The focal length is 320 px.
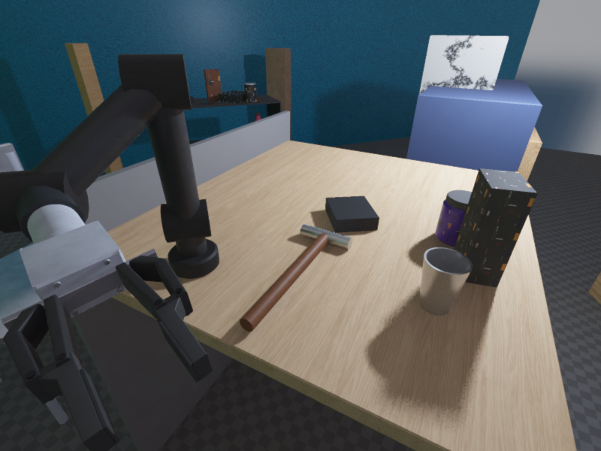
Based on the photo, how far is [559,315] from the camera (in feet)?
5.269

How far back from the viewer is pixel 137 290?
9.04 inches

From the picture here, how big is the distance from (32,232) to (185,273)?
11.23 inches

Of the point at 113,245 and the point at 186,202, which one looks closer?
the point at 113,245

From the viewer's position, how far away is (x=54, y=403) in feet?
3.556

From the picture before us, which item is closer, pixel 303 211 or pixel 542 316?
pixel 542 316

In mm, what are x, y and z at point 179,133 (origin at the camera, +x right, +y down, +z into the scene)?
(-168, -128, 443)

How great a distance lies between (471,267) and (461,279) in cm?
2.5

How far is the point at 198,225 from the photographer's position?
21.05 inches

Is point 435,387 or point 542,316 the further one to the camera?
point 542,316

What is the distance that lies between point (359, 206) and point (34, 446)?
4.375 feet

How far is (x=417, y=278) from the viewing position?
58.3 centimetres

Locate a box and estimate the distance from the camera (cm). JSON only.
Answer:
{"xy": [351, 214], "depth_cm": 71.7}

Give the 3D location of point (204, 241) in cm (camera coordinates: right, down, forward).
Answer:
(-17.4, 2.9, 57.9)

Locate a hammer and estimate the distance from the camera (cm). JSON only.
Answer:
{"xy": [293, 273], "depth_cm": 55.5}

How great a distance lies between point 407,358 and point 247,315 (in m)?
0.232

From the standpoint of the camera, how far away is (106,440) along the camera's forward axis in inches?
6.28

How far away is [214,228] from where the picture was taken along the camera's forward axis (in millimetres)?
725

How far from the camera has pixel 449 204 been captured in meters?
0.645

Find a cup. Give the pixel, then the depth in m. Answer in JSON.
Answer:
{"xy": [440, 282], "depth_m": 0.466}
